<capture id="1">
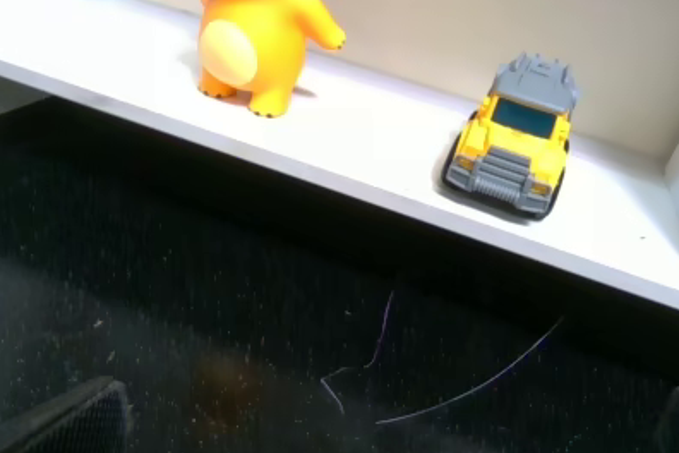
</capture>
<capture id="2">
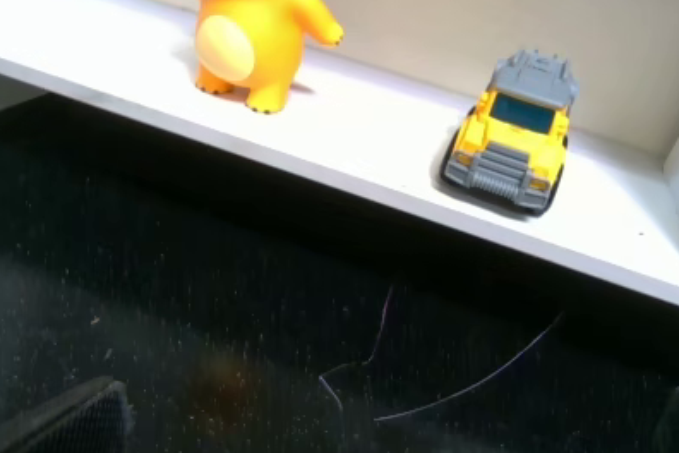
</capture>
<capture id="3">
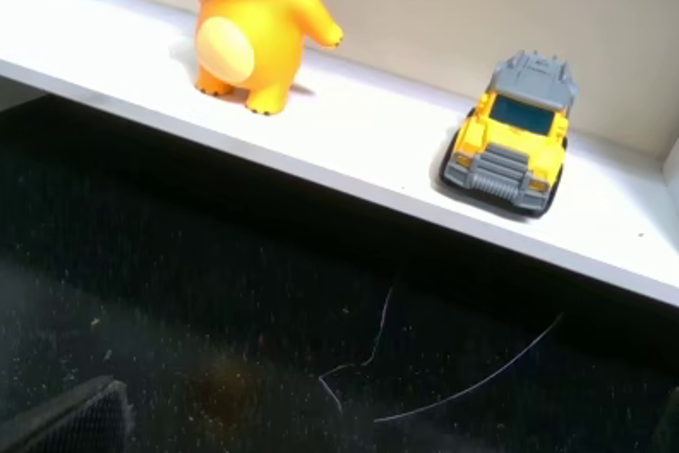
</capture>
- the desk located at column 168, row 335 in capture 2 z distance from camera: 30.8 cm
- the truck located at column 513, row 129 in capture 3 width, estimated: 5.4 cm
